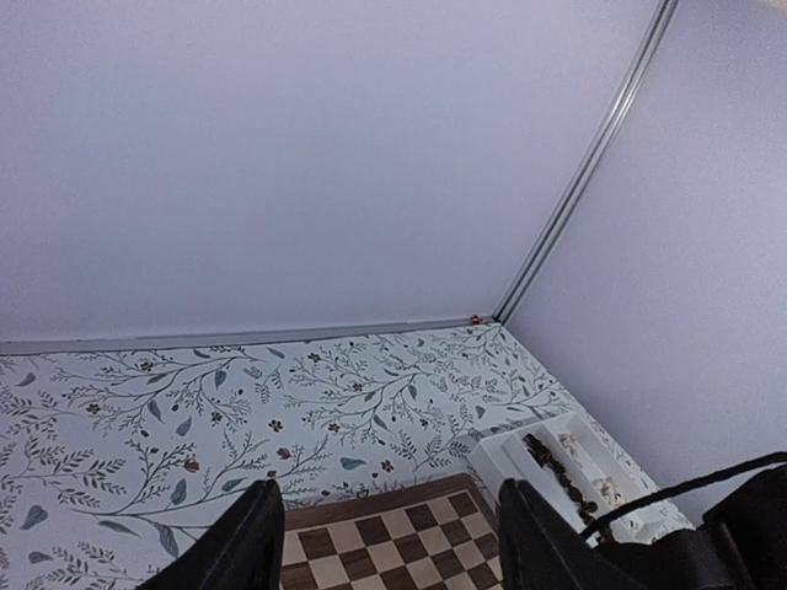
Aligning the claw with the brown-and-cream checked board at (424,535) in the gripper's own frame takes 4 cm to the right and 31 cm down.
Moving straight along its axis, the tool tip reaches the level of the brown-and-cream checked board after 18 cm.
